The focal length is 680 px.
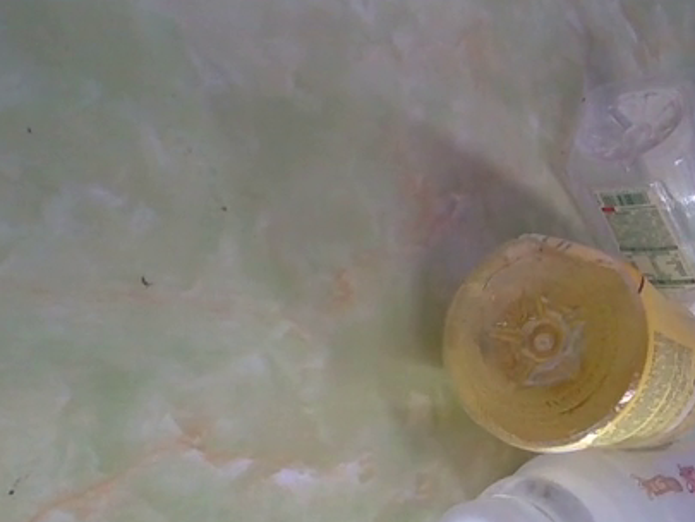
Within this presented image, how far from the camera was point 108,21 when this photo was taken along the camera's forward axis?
0.161 meters

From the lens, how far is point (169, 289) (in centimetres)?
16.7

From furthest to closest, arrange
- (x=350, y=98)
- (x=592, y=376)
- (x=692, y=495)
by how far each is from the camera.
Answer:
(x=692, y=495)
(x=350, y=98)
(x=592, y=376)

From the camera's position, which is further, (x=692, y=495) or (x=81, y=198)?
(x=692, y=495)

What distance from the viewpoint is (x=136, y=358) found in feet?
0.524

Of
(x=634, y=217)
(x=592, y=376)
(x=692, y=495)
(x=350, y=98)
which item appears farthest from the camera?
(x=634, y=217)

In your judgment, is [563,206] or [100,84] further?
[563,206]

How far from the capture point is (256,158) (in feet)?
0.619

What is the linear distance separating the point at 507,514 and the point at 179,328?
111 millimetres

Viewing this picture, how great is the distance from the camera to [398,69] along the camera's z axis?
23.3 cm

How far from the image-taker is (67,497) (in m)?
0.146

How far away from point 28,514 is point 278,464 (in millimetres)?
67

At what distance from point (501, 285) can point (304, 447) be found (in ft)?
0.259

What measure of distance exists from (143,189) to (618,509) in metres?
0.176

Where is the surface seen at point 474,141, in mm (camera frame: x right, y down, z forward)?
(49, -46, 264)

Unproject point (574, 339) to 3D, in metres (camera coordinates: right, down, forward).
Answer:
(0.066, 0.023, 0.191)

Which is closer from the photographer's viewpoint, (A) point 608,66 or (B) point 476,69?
(B) point 476,69

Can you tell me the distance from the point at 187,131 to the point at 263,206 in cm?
2.9

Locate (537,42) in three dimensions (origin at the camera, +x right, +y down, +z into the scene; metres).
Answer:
(0.084, -0.096, 0.302)

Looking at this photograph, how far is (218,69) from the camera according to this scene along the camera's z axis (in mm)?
182

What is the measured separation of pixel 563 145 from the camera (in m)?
0.316

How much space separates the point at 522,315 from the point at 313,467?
0.078m

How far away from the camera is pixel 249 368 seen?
0.183 m
